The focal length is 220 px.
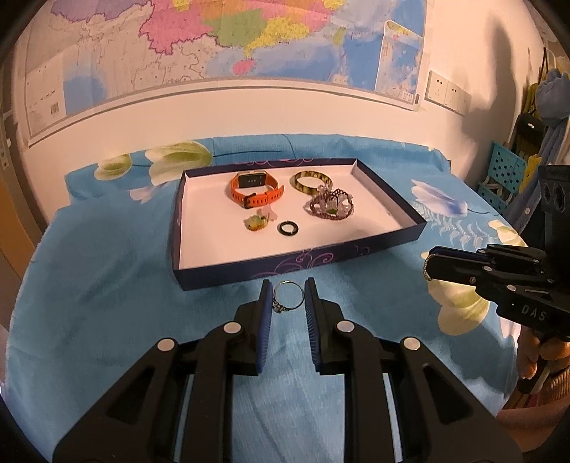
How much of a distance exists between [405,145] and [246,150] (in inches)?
15.83

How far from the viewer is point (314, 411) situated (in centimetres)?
11.5

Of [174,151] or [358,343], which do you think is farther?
[174,151]

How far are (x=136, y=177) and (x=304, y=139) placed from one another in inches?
12.77

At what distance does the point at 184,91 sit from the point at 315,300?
373mm

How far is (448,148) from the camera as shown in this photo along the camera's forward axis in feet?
1.79

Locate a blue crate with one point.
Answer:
(506, 175)

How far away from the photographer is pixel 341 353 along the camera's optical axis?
68mm

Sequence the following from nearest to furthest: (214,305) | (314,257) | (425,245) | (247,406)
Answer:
(247,406) → (214,305) → (314,257) → (425,245)

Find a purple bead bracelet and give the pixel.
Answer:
(331, 207)

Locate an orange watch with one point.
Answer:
(255,191)

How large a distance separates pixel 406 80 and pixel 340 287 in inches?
19.55

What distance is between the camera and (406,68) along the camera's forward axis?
1.140ft

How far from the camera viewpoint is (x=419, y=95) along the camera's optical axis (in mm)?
401

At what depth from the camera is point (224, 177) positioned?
1.025 feet

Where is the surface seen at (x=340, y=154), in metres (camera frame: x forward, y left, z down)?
(0.430, -0.111, -0.156)

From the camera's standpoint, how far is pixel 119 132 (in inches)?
11.08

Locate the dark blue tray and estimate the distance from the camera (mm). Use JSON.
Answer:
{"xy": [299, 264], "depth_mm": 206}

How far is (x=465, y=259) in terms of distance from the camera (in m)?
0.12

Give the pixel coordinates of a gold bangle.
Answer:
(312, 181)

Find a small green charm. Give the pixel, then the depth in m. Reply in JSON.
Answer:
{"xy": [257, 222], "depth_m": 0.248}

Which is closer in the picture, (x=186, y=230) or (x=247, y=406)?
(x=247, y=406)

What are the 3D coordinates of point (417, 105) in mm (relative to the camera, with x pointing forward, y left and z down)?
(420, -334, -317)
